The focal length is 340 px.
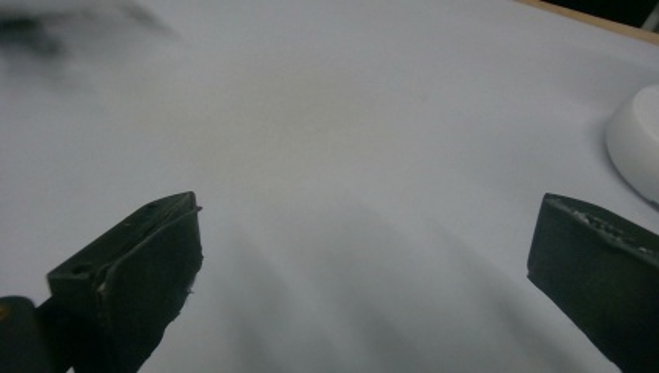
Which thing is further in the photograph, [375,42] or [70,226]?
[375,42]

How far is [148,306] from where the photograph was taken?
6.5 cm

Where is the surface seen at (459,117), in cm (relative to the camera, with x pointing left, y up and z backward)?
(-8.9, 4.7, -23.0)

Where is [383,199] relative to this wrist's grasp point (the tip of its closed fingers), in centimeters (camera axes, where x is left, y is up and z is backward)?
(-2.0, -0.1, -6.6)

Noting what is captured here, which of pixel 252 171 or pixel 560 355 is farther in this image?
pixel 252 171

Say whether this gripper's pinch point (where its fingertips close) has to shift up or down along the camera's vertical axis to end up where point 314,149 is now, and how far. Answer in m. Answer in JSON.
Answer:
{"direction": "up", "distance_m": 0.028}

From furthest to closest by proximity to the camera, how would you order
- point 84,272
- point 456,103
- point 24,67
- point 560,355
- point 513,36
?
1. point 513,36
2. point 24,67
3. point 456,103
4. point 560,355
5. point 84,272

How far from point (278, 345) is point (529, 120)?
214mm

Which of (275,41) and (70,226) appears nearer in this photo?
(70,226)

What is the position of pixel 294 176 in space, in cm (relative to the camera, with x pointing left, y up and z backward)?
(1.9, 0.5, -18.9)

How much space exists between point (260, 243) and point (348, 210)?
4.7cm

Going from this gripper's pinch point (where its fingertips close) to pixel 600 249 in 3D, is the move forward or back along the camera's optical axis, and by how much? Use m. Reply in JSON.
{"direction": "back", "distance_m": 0.044}

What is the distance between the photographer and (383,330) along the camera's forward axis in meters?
0.132

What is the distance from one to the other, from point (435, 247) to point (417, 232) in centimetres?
1.1

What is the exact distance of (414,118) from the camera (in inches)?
8.95

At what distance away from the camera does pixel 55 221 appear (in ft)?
0.539

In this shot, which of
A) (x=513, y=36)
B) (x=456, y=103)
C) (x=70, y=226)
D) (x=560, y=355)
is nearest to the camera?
(x=560, y=355)

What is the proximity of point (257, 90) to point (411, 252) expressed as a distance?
16.3 cm

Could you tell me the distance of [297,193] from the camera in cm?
18.0

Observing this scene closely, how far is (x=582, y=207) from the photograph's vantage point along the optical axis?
7.6 centimetres

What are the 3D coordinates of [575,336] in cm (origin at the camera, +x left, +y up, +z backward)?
(-9.7, -5.9, -13.2)

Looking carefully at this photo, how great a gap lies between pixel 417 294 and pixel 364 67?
0.194 meters

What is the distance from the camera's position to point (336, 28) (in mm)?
325

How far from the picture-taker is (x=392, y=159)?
200 millimetres

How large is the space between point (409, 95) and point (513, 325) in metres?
0.167

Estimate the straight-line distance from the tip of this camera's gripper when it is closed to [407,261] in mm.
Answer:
56

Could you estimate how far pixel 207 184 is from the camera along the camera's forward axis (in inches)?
7.22
